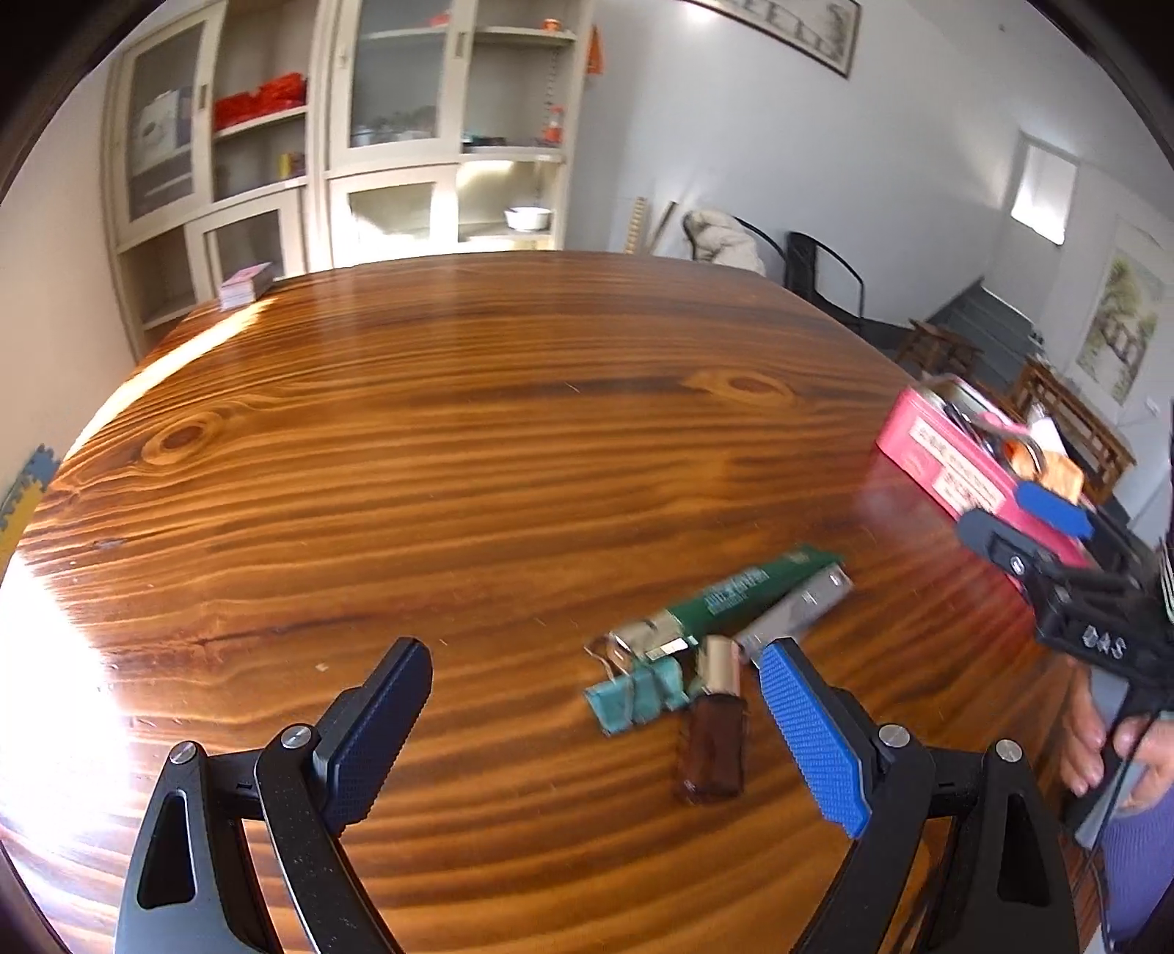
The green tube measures 0.02 m across.
